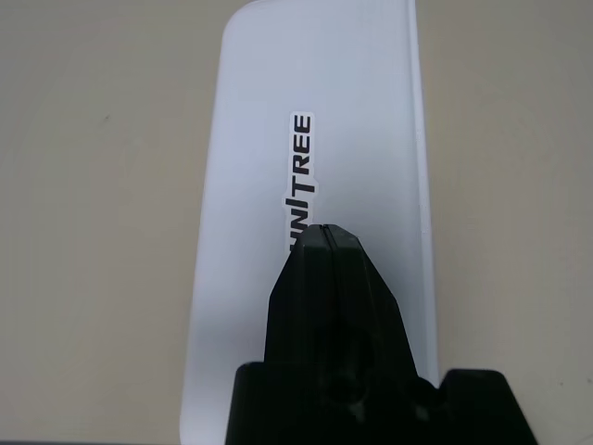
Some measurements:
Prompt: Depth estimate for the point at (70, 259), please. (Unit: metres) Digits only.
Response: 0.181

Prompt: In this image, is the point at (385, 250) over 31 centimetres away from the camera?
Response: No.

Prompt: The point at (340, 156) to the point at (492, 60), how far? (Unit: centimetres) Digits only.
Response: 7.8

